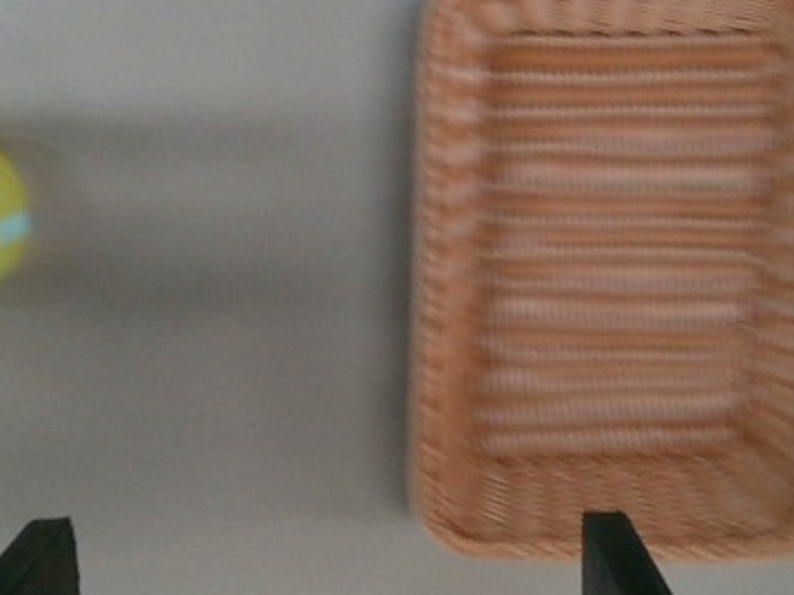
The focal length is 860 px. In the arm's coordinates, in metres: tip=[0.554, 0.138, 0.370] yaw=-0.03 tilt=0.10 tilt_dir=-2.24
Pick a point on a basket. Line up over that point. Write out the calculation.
Basket: pixel (651, 142)
Going straight down, the gripper lands at: (401, 196)
Error right in the image: about 0.150 m
Error up in the image: about 0.034 m
Image right, in the arm's axes = (cos(yaw), sin(yaw)) = (cos(-0.03), sin(-0.03)) = (1.000, -0.030)
Image up, in the arm's axes = (-sin(yaw), cos(yaw)) = (0.030, 1.000)
Move = error right * image right + error up * image up = 0.150 * (1.000, -0.030) + 0.034 * (0.030, 1.000) = (0.151, 0.030) m
New position = tip + move = (0.554, 0.138) + (0.151, 0.030) = (0.705, 0.168) m
Length of the move = sqrt(0.151^2 + 0.030^2) = 0.154 m
Lined up already (within 0.02 m)? 0.154 >= 0.02, so no
